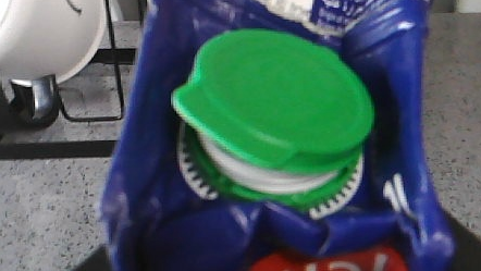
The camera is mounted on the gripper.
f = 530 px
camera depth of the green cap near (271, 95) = 79 millimeters.
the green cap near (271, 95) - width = 27 millimeters.
